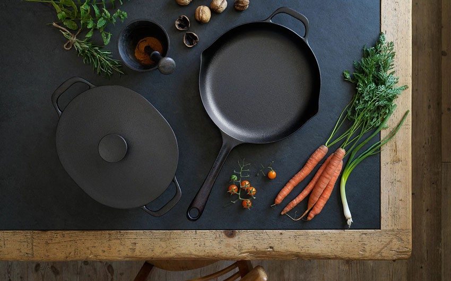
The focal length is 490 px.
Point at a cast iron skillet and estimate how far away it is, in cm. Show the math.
Location: (257, 88)
Edge pixels: (190, 219), (295, 10)
Size in the image = √((295 − 190)² + (219 − 10)²) = 234 px
Real size ≈ 50.2 cm
Distance = focal length × real size / size in the image = 490 × 50.2 / 234 = 105.1 cm
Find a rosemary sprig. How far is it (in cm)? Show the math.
Location: (96, 56)
Edge pixels: (61, 31), (122, 73)
Size in the image = √((122 − 61)² + (73 − 31)²) = 74 px
Real size ≈ 15.8 cm
Distance = focal length × real size / size in the image = 490 × 15.8 / 74 = 104.6 cm
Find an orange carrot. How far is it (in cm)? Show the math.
Location: (324, 178)
Edge pixels: (302, 217), (342, 148)
Size in the image = √((342 − 302)² + (217 − 148)²) = 80 px
Real size ≈ 16.9 cm
Distance = focal length × real size / size in the image = 490 × 16.9 / 80 = 103.5 cm
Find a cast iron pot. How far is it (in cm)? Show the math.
Location: (116, 147)
Edge pixels: (60, 85), (172, 206)
Size in the image = √((172 − 60)² + (206 − 85)²) = 165 px
Real size ≈ 32.1 cm
Distance = focal length × real size / size in the image = 490 × 32.1 / 165 = 95.3 cm
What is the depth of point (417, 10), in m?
1.39
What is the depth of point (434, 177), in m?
1.40
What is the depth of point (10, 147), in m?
1.06
